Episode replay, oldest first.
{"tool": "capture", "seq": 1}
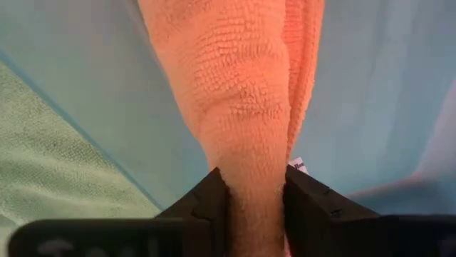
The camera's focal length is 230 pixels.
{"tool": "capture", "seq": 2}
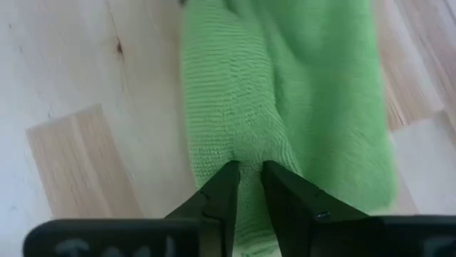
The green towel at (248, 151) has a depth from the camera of 0.106 m.
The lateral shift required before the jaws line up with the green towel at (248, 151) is 0.002 m to the left.
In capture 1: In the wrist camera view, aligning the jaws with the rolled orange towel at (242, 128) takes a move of 0.006 m to the left and 0.026 m up.
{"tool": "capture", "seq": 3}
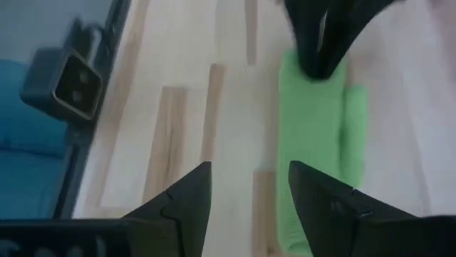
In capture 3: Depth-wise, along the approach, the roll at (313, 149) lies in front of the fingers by 0.069 m.
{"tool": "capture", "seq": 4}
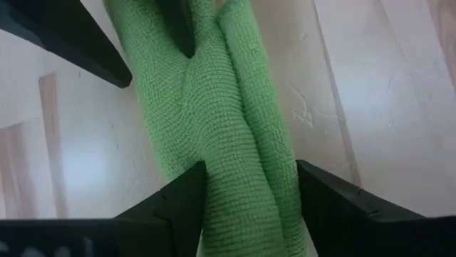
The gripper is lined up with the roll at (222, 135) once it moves 0.013 m to the left and 0.020 m up.
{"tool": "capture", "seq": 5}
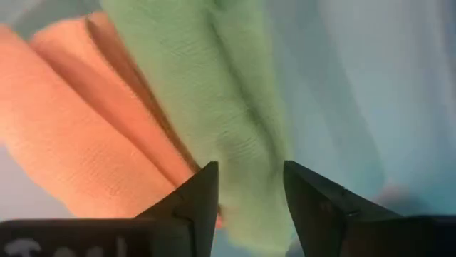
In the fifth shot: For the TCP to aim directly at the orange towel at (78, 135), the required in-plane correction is 0.080 m to the left and 0.015 m up.
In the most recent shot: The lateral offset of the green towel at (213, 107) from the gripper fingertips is 0.019 m to the left.
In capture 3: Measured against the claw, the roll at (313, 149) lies right.
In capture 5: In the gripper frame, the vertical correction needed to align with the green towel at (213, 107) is 0.024 m up.
